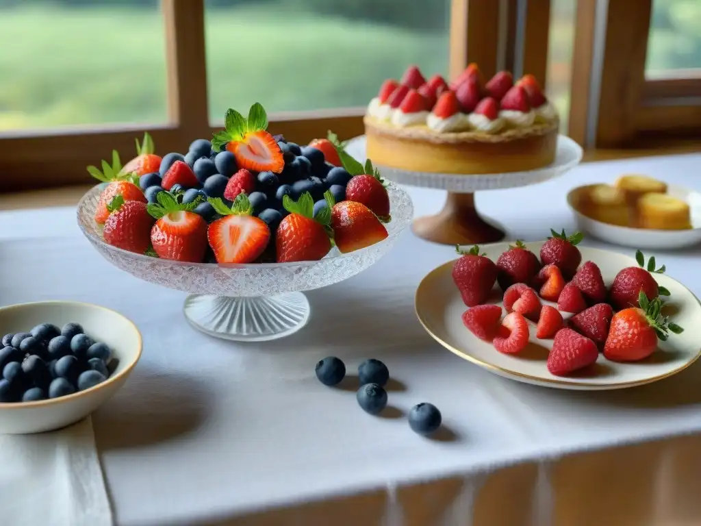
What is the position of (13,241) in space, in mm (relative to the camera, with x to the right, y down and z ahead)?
(-511, -33, 1168)

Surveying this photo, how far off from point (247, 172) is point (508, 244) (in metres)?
0.36

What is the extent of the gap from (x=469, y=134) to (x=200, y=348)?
1.70 ft

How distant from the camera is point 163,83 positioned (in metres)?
1.64

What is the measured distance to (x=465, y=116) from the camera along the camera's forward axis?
1.15 meters

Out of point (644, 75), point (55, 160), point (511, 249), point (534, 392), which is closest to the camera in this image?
point (534, 392)

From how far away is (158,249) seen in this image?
2.59 feet

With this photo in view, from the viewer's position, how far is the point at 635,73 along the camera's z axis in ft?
6.14

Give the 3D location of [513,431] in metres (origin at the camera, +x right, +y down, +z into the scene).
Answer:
(0.15, 0.16, 0.72)

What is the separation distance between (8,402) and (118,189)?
30 cm

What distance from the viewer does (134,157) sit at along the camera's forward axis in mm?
1645

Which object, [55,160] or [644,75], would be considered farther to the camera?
[644,75]

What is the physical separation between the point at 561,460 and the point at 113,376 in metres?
0.41

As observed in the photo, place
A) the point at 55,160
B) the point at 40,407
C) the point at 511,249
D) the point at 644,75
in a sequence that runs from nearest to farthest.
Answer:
the point at 40,407 < the point at 511,249 < the point at 55,160 < the point at 644,75

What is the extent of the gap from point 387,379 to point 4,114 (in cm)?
123

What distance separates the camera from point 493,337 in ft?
2.73

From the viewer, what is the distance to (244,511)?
0.61 m

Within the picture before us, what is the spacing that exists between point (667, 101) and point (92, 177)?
141 cm

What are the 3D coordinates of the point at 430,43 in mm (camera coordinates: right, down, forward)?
(200, -544, 1910)

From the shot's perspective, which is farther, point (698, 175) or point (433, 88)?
point (698, 175)

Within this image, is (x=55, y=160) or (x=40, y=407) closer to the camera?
(x=40, y=407)

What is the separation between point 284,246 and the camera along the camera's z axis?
2.60 feet

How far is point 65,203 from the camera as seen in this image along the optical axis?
4.86 ft
